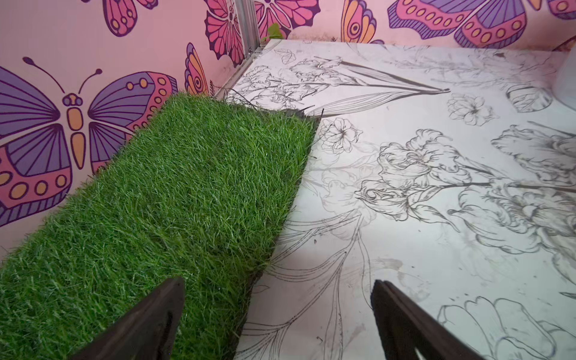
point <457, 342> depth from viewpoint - 6 cm
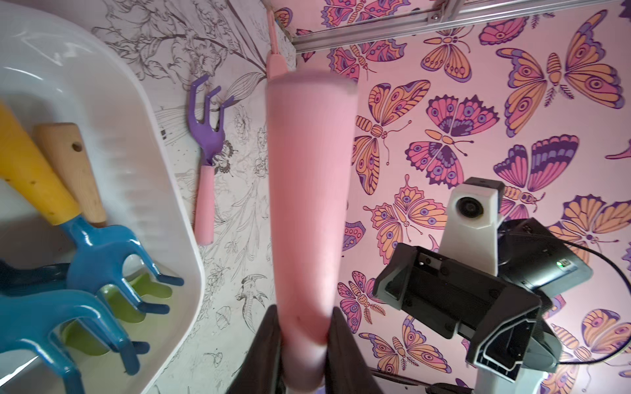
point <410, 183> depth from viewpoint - 63 cm
